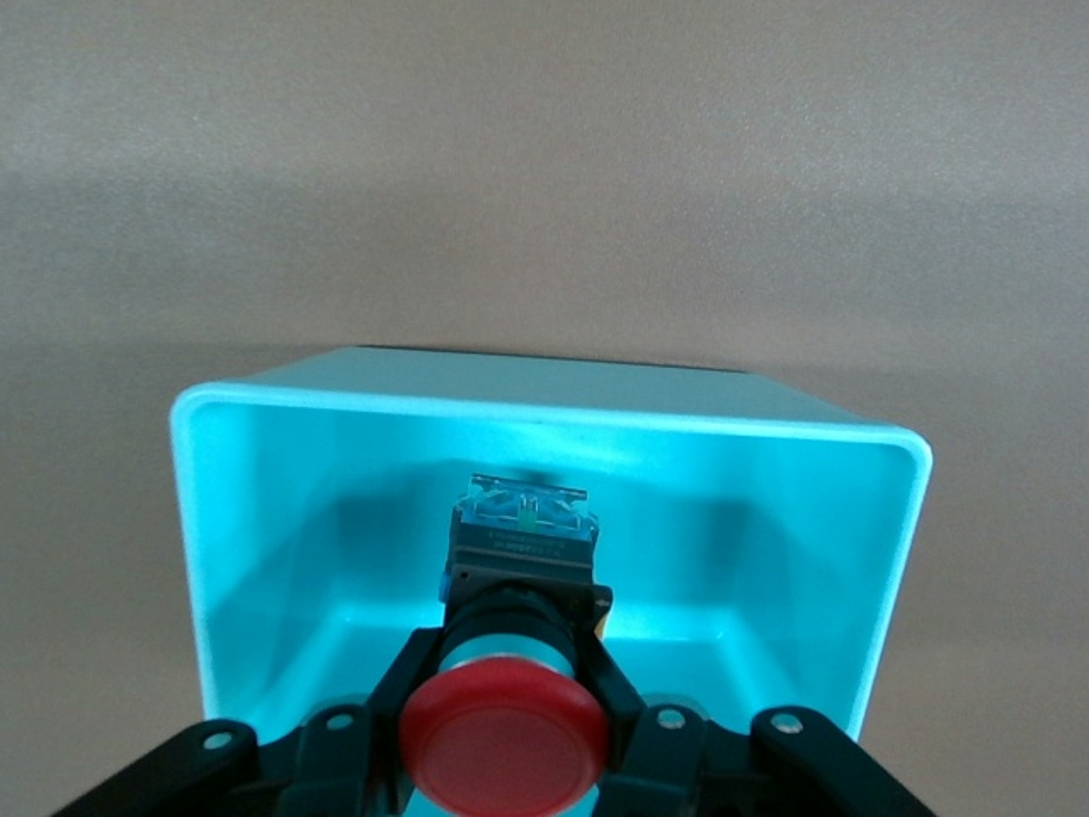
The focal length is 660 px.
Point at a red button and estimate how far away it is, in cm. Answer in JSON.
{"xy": [504, 739], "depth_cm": 10.8}
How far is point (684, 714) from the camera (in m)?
0.110
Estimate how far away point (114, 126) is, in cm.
16.8
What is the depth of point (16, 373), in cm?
18.6
